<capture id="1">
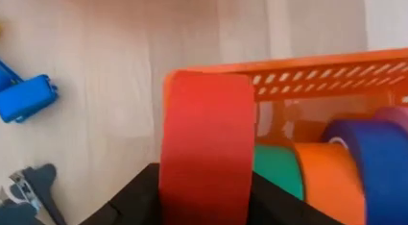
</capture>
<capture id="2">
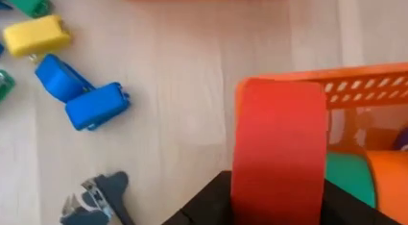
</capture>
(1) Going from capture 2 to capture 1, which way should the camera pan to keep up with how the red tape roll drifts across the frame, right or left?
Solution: left
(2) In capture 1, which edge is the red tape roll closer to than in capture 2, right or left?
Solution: left
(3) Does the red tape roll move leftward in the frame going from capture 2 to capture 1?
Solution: yes
